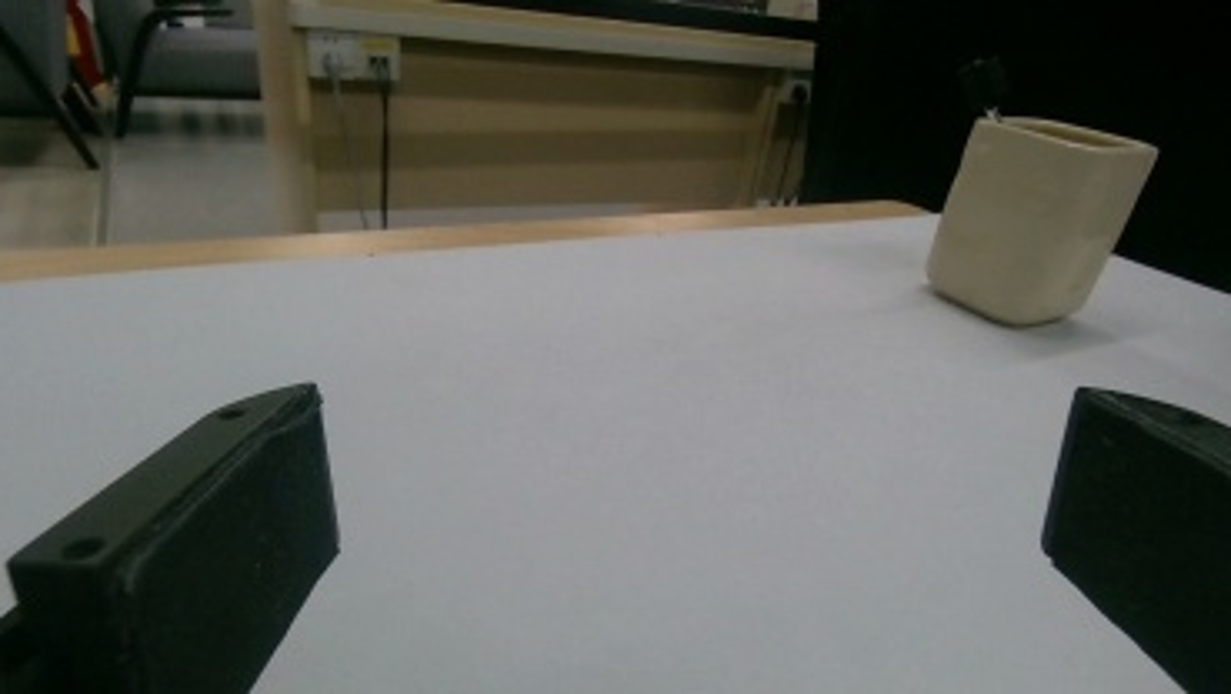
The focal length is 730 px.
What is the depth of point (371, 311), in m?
0.35
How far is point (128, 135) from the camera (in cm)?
303.9
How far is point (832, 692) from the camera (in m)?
0.19
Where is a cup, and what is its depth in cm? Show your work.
Location: (1039, 215)
Opposite edges: (953, 189), (1113, 248)
Size in the image = √((1113 - 953)² + (248 - 189)²) = 171 px
Actual size ≈ 9.7 cm
Depth = focal length · actual size / size in the image = 730 · 9.7 / 171 = 41.4 cm
